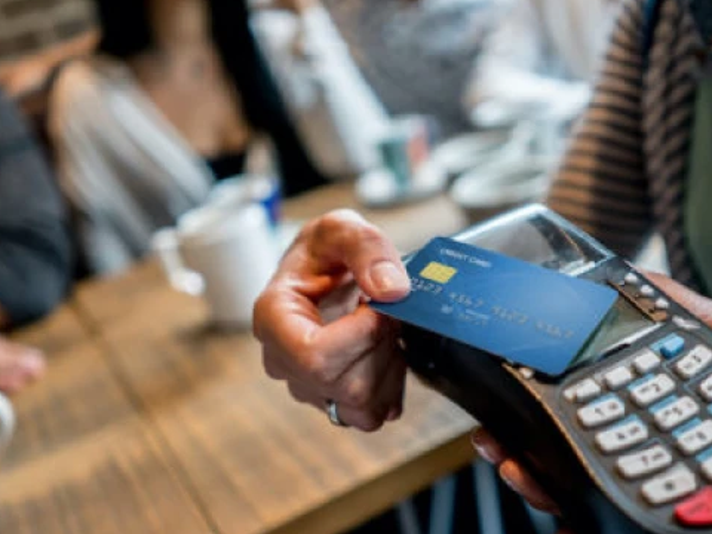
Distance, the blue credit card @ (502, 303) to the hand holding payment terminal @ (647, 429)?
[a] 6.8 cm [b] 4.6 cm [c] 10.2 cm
a
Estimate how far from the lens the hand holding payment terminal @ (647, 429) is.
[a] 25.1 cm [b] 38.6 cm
b
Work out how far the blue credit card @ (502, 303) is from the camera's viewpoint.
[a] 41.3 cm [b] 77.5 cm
a
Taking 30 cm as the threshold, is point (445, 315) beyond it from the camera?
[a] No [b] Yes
b
